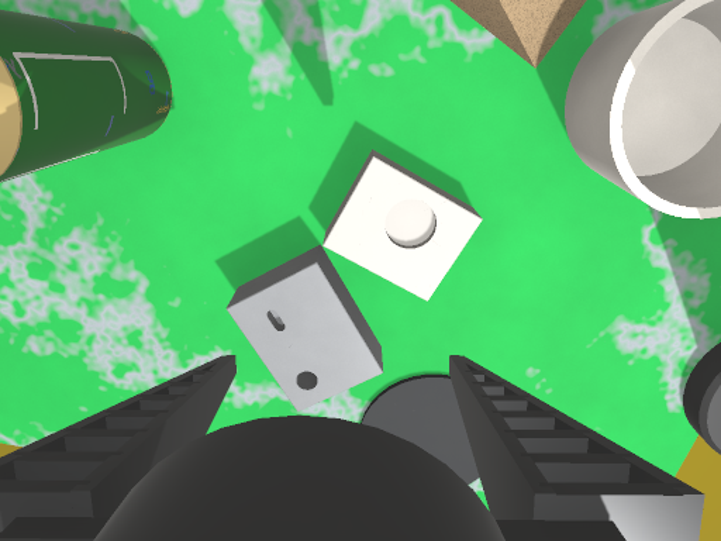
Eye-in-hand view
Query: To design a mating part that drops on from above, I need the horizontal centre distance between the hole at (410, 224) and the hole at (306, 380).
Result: 11 cm.
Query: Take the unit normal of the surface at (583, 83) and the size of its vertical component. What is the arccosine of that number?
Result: 86 deg.
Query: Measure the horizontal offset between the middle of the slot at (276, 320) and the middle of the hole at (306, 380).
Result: 4 cm.
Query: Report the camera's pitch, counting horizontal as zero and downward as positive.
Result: 69 deg.
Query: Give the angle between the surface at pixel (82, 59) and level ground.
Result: 90 deg.
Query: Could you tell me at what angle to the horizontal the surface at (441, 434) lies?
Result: 0 deg.
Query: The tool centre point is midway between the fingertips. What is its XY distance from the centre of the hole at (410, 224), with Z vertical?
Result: 4 cm.
